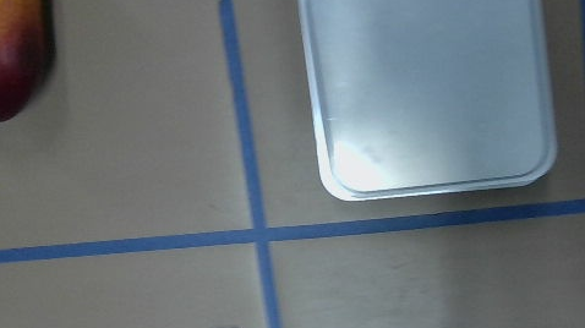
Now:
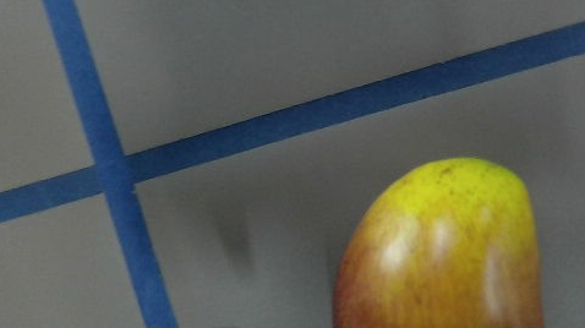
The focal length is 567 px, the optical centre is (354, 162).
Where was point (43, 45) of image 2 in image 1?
out of view
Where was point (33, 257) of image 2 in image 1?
out of view
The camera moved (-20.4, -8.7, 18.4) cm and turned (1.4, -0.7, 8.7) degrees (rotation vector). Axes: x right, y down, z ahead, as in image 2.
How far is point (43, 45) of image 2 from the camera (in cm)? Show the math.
Match in image 1: out of view, so can't triangulate
Depth ≈ 18.0 cm
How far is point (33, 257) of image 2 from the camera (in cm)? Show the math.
Match in image 1: out of view, so can't triangulate
Depth ≈ 18.7 cm
